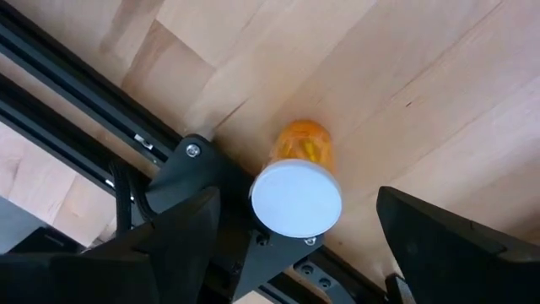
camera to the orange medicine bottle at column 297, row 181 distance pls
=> 13.1 cm.
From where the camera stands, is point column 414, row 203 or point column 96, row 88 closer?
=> Point column 414, row 203.
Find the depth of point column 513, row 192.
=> 18.4 cm.
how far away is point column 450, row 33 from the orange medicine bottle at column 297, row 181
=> 11.6 cm.
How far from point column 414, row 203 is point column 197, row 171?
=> 14.0 cm.
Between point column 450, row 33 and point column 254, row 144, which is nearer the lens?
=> Point column 450, row 33.
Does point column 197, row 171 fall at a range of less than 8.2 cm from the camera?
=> Nope.
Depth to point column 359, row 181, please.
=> 20.0 cm.
